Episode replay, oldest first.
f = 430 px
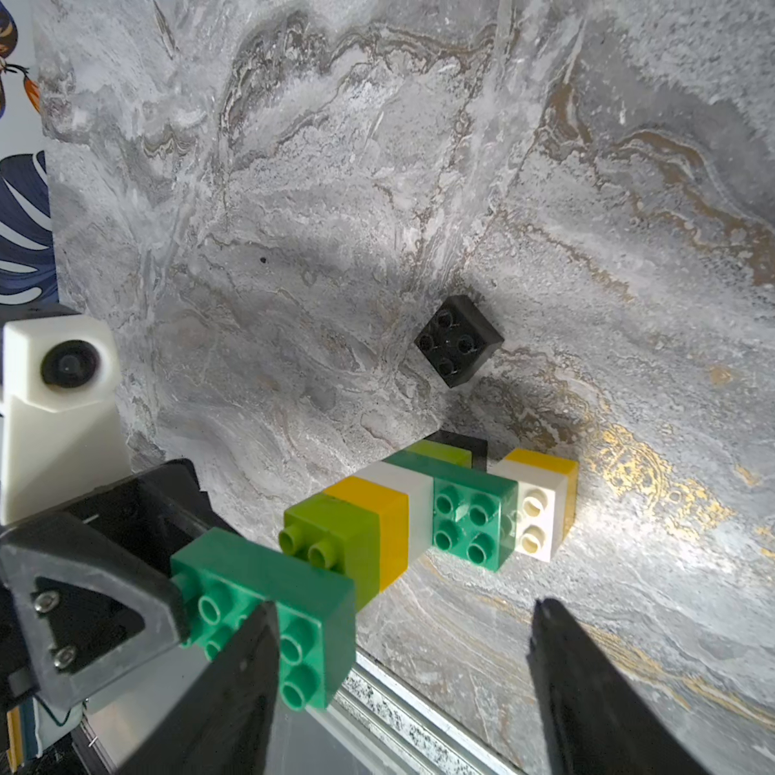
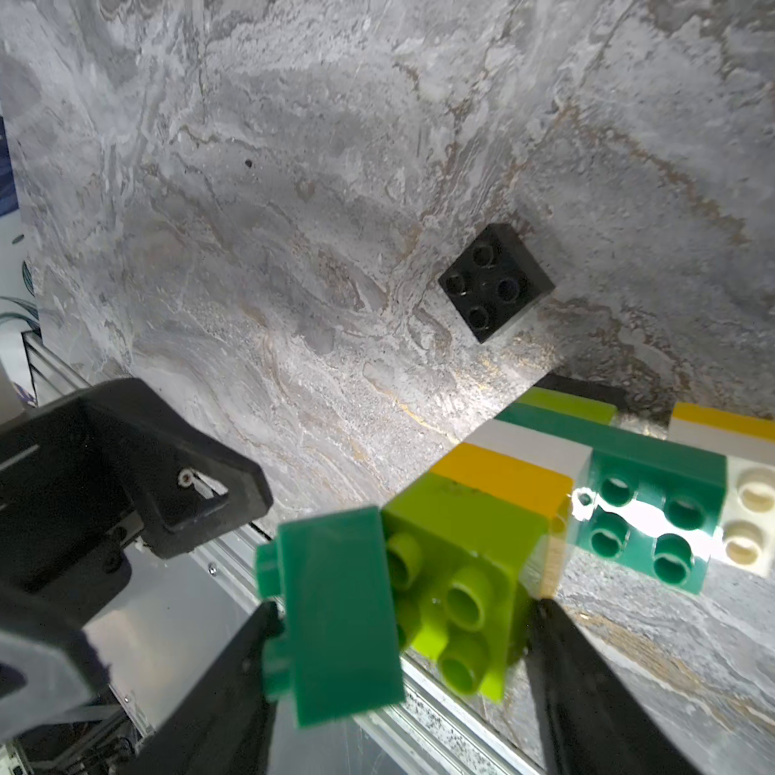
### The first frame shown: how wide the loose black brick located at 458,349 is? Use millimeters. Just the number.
35

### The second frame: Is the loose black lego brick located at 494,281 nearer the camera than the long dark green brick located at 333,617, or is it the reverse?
long dark green brick

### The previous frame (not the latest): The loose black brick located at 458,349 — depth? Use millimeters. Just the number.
214

